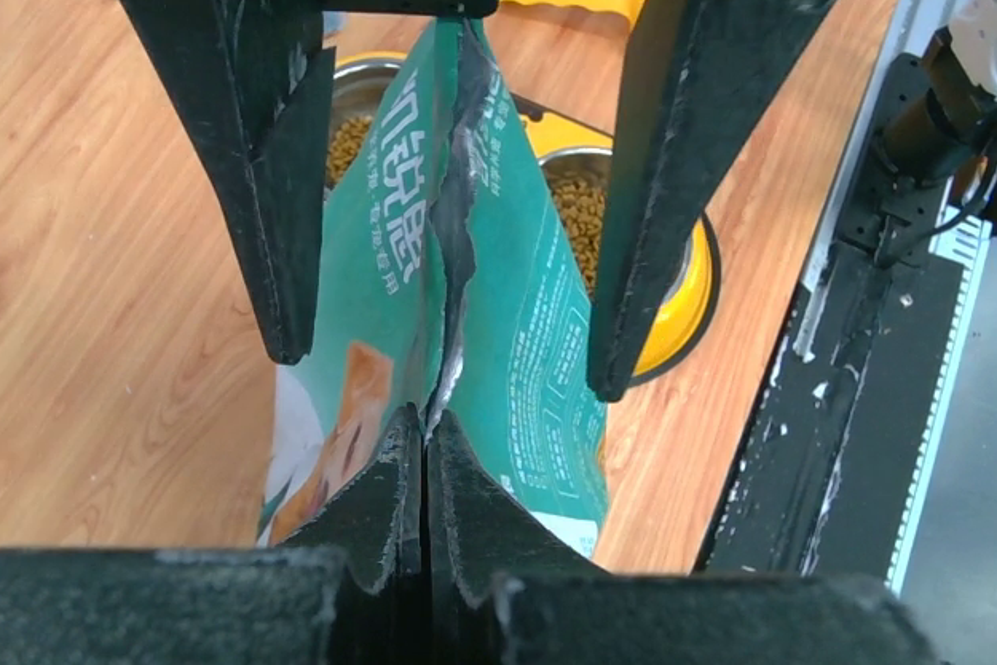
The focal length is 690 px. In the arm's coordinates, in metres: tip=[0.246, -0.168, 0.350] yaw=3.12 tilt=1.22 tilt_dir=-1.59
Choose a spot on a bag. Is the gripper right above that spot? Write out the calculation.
Bag: pixel (450, 300)
Spot straight below the gripper: (425, 529)
Offset right in the image ≈ 0.005 m
Offset up in the image ≈ 0.021 m
Image right, in the arm's axes = (cos(yaw), sin(yaw)) = (cos(3.12), sin(3.12)) = (-1.000, 0.022)
Image up, in the arm's axes = (-sin(yaw), cos(yaw)) = (-0.022, -1.000)
Move = offset right * image right + offset up * image up = 0.005 * (-1.000, 0.022) + 0.021 * (-0.022, -1.000) = (-0.005, -0.021) m
Goal = tip + move = (0.246, -0.168) + (-0.005, -0.021) = (0.241, -0.189) m
Length of the move = sqrt((-0.005)^2 + (-0.021)^2) = 0.022 m
Lined up (within 0.02 m)? 0.022 >= 0.02, so no
